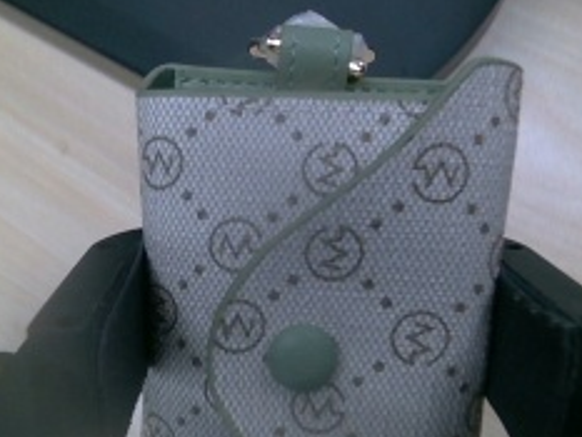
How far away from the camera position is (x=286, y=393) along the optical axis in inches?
3.19

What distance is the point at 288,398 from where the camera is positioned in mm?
81

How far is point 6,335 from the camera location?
0.235 meters

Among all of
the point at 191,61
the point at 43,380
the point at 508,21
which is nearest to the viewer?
the point at 43,380

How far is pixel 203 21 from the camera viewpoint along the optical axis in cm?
21.4

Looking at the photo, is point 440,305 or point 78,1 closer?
point 440,305

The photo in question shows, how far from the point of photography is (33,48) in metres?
0.231

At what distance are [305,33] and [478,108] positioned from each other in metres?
0.029

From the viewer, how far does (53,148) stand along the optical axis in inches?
9.04

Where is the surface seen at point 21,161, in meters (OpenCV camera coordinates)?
(-0.119, -0.025, 0.233)

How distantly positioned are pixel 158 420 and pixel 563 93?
0.568ft

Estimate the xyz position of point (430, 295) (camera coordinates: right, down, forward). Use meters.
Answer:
(0.020, 0.011, 0.079)

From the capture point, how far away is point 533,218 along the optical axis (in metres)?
0.194

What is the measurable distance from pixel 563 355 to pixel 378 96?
41 mm

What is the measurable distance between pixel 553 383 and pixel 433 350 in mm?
16

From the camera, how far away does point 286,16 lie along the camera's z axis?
0.208 m

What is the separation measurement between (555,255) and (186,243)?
155 millimetres

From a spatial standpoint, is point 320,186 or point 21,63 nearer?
point 320,186

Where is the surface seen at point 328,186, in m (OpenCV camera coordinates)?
(0.005, -0.004, 0.077)

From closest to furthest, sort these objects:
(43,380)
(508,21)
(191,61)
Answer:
(43,380)
(508,21)
(191,61)

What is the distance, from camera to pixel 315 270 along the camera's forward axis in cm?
7.9

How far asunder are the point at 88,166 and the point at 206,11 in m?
0.080

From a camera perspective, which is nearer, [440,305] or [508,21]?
[440,305]
